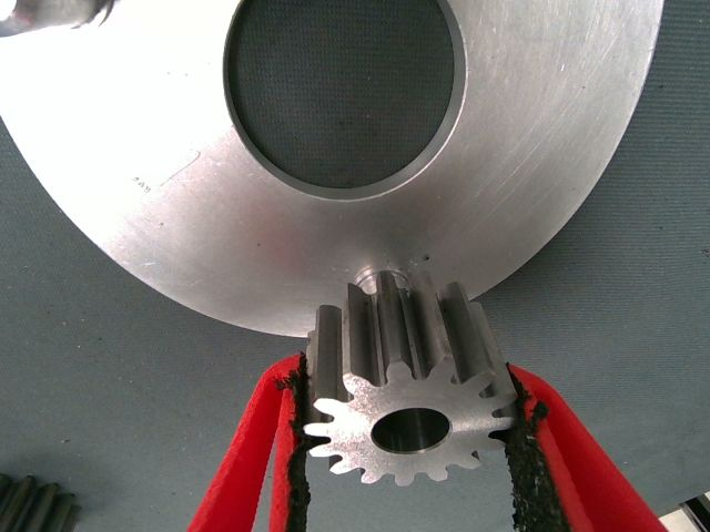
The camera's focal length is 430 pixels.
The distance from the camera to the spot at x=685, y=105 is 10.7 cm.
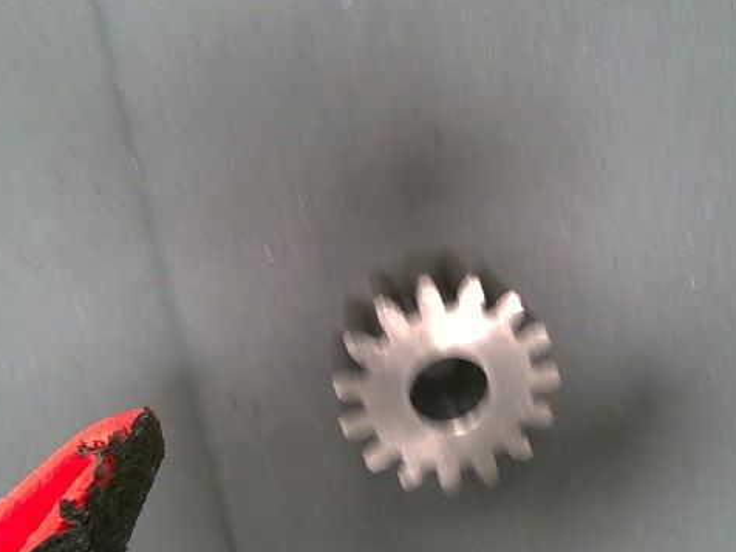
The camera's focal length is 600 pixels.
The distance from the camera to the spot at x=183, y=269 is 12.3 cm.
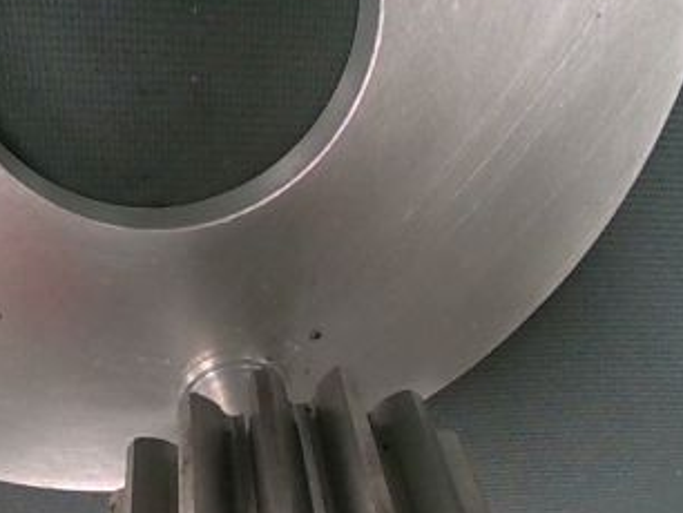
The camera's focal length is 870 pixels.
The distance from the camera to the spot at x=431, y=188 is 11.5 cm.
